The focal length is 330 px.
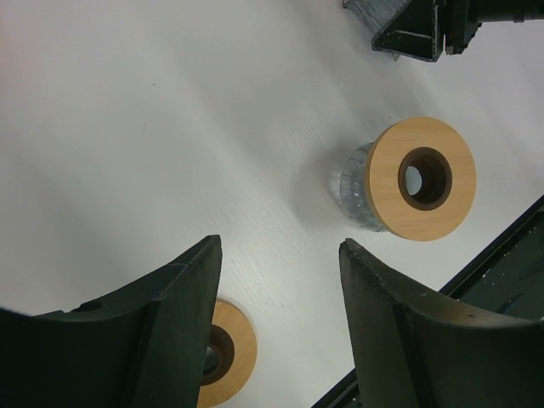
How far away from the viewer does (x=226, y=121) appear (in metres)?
0.375

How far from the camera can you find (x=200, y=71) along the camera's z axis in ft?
1.205

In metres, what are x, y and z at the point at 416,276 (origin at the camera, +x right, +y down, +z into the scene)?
(0.186, 0.095, 0.437)

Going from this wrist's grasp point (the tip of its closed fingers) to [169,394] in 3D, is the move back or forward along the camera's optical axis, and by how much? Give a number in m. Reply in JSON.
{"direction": "back", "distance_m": 0.065}

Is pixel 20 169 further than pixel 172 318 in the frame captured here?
Yes

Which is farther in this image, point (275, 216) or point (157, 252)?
point (275, 216)

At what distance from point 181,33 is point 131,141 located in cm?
13.1

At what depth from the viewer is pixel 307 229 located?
39.9 cm

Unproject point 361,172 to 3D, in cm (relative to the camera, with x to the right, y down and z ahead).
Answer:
(9.3, -3.4, 36.1)

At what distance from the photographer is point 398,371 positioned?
0.243 feet

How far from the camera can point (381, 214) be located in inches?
11.97

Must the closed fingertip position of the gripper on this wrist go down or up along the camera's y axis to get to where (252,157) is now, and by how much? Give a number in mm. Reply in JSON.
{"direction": "up", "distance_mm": 73}

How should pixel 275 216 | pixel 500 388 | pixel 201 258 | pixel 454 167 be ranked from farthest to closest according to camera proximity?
pixel 275 216
pixel 454 167
pixel 201 258
pixel 500 388

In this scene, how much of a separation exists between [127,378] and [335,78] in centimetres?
40.3

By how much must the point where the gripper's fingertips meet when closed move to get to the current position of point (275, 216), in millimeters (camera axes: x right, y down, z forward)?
(-2, -5, 241)

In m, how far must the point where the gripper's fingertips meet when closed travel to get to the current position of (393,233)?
0.197

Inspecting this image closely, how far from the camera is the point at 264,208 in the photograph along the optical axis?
387 mm

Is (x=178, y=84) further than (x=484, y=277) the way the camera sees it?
No

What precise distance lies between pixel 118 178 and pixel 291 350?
0.911 feet

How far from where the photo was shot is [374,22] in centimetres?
41.0

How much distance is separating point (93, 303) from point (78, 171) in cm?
31.3

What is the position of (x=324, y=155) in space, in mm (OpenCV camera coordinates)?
(58, -60, 403)

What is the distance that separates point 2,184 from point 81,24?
181 mm

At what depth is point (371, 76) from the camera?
418 millimetres

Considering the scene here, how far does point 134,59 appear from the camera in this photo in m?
0.351

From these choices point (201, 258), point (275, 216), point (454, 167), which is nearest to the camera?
point (201, 258)

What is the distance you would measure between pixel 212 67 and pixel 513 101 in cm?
42.5
